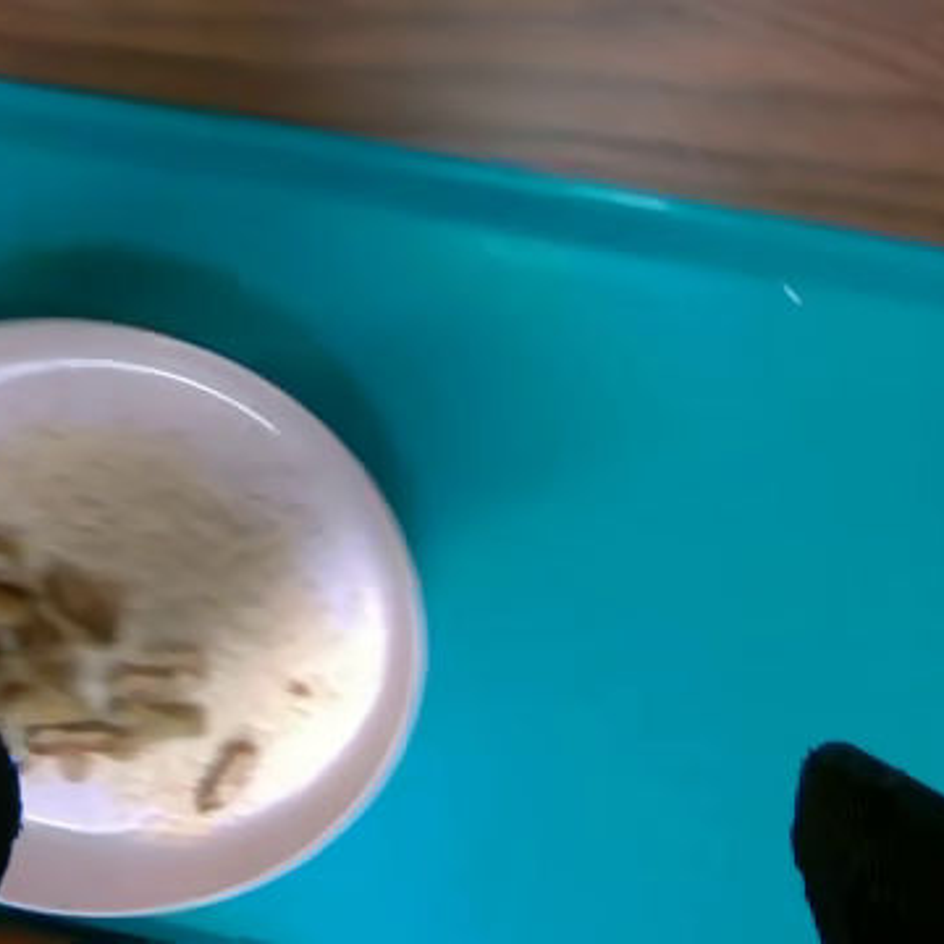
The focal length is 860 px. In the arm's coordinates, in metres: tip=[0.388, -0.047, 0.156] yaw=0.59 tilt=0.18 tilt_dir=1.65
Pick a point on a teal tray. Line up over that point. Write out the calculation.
Teal tray: at (782, 457)
Going straight down, the gripper lands at: (359, 430)
Gap right in the image ≈ 0.128 m
Gap up in the image ≈ -0.010 m
Image right, in the arm's axes = (cos(yaw), sin(yaw)) = (cos(0.59), sin(0.59)) = (0.831, 0.556)
Image up, in the arm's axes = (-sin(yaw), cos(yaw)) = (-0.556, 0.831)
Move = gap right × image right + gap up × image up = 0.128 × (0.831, 0.556) + (-0.010) × (-0.556, 0.831) = (0.112, 0.063) m
Goal = tip + move = (0.388, -0.047) + (0.112, 0.063) = (0.500, 0.016) m
Distance to move = √(0.112² + 0.063²) = 0.129 m
Lined up before moving (within 0.02 m)? 0.129 ≥ 0.02, so no
